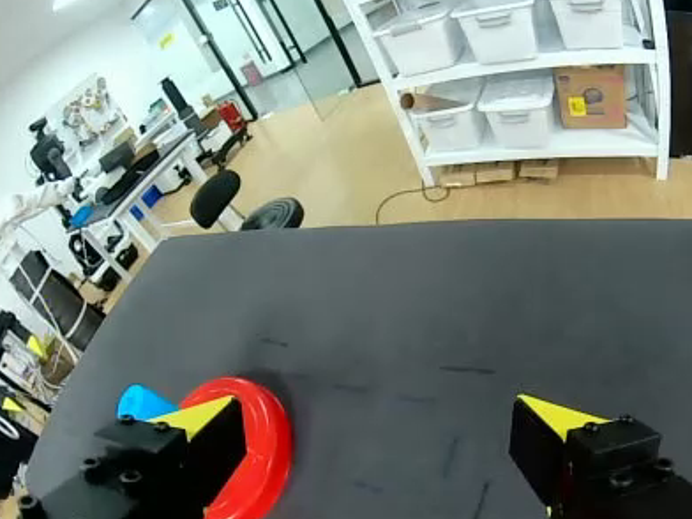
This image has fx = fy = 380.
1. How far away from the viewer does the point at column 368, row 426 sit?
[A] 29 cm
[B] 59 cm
[A] 29 cm
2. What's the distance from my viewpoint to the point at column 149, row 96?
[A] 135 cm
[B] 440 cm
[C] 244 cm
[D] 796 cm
[B] 440 cm
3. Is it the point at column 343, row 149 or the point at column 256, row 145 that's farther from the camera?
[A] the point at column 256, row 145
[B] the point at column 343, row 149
[A] the point at column 256, row 145
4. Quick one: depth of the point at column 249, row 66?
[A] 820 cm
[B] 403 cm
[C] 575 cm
[B] 403 cm
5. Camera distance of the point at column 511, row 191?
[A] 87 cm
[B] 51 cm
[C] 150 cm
[C] 150 cm
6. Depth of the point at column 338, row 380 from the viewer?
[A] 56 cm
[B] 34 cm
[B] 34 cm
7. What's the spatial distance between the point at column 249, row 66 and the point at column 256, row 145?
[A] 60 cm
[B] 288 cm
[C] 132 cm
[C] 132 cm
